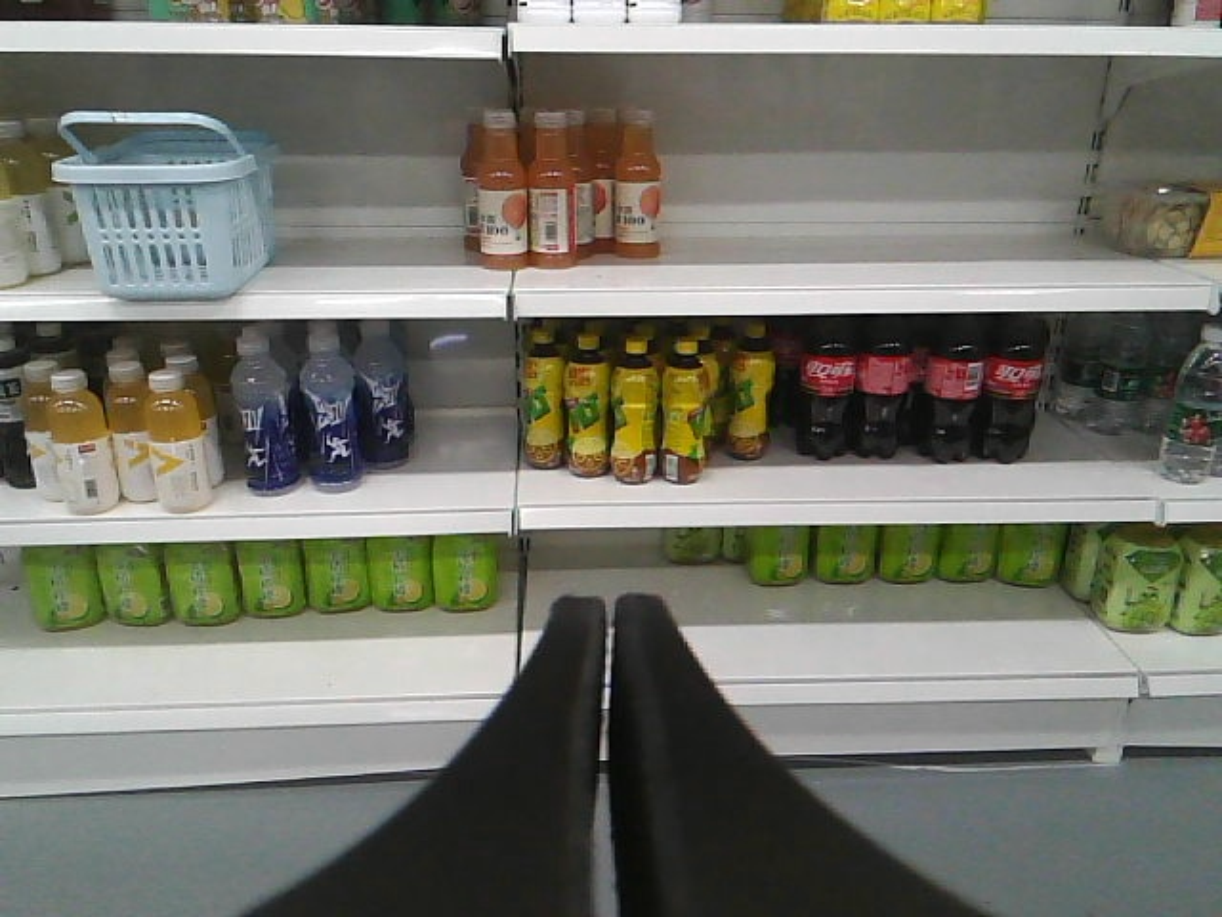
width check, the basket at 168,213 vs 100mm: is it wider Yes
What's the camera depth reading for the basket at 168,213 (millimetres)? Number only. 1055
